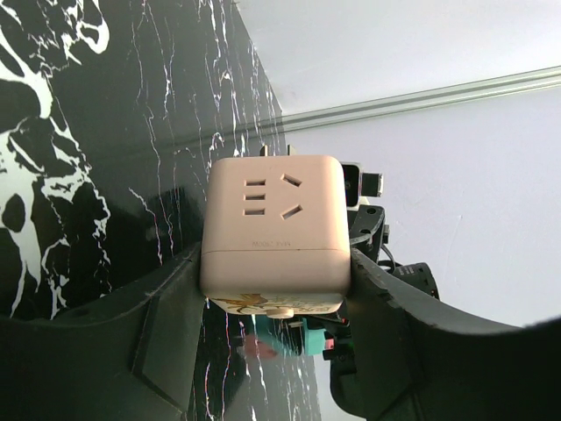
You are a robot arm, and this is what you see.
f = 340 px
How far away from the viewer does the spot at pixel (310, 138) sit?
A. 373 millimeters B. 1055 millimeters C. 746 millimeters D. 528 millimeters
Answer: C. 746 millimeters
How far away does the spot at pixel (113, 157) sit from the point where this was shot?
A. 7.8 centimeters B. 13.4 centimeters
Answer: B. 13.4 centimeters
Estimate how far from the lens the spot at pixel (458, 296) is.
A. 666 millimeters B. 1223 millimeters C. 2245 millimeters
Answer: A. 666 millimeters
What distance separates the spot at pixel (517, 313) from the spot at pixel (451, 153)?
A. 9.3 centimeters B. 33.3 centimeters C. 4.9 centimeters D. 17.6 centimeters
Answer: B. 33.3 centimeters
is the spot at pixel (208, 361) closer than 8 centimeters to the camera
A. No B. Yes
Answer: A. No
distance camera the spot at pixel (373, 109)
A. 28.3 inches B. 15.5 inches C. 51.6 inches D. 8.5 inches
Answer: A. 28.3 inches
